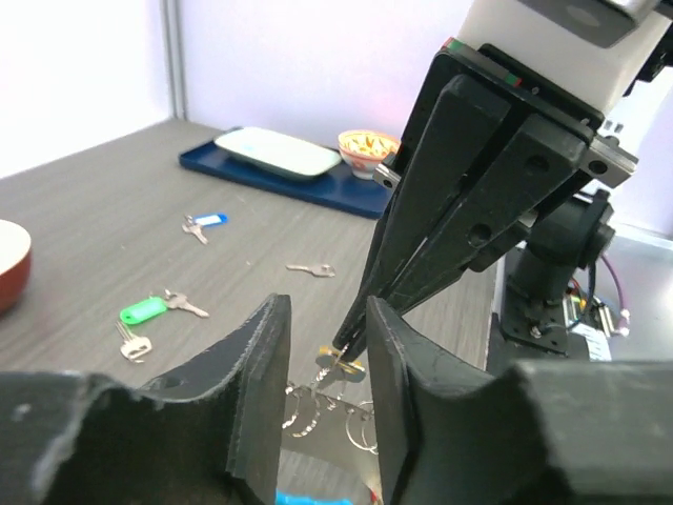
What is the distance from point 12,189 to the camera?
571 mm

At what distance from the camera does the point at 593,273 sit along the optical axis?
449 millimetres

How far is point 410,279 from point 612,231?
359 millimetres

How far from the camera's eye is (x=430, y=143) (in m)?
0.149

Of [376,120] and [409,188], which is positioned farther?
[376,120]

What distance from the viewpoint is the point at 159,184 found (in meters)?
0.636

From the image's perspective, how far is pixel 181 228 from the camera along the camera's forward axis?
545 mm

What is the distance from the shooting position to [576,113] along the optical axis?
0.450ft

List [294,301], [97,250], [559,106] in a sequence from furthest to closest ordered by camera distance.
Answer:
[97,250] → [294,301] → [559,106]

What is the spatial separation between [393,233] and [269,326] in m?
0.076

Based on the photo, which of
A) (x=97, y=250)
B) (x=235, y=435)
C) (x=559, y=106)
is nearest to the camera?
(x=235, y=435)

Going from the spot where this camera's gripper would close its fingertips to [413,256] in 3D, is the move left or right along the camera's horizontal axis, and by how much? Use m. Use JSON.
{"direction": "right", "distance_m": 0.035}

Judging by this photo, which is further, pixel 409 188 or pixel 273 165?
pixel 273 165

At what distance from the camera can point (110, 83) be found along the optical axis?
749 mm

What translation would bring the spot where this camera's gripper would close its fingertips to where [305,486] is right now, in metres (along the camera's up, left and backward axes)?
(-0.148, 0.020, -0.145)

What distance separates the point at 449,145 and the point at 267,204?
1.657 feet

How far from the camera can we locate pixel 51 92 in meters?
0.651

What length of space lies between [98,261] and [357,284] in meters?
0.300

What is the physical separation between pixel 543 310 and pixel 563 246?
0.089 meters

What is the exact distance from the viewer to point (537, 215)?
17.9 cm

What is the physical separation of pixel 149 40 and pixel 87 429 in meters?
0.946

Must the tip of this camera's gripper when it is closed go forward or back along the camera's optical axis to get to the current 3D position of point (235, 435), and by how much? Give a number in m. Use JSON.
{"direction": "back", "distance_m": 0.081}

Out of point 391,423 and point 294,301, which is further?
point 294,301

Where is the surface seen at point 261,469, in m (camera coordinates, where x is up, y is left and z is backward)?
(-0.049, 0.017, -0.093)

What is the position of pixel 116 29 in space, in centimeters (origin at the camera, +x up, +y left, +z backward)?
(39.9, 39.3, -72.4)

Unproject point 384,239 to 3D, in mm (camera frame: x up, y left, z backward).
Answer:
(6, -19, -171)

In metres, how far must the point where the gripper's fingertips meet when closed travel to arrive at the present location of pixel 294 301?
0.311
